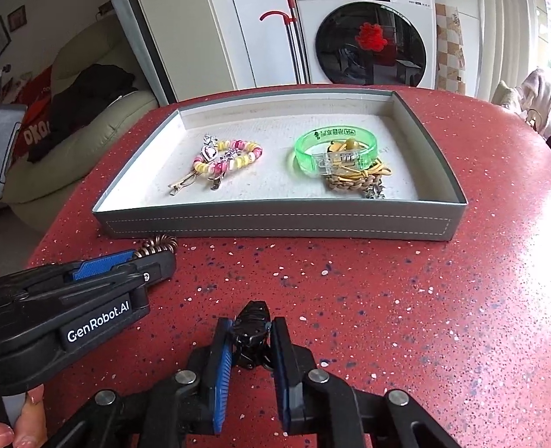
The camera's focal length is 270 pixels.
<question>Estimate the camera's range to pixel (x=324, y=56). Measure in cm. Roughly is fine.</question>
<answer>about 100 centimeters</answer>
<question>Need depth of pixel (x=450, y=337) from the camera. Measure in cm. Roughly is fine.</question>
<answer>about 12 centimeters</answer>
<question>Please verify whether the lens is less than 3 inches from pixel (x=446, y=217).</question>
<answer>no</answer>
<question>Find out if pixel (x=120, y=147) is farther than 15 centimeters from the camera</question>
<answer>yes</answer>
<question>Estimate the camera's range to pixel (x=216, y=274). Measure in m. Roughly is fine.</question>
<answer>about 0.17 meters</answer>
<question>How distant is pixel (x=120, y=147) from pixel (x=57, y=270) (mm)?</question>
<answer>about 324 millimeters</answer>
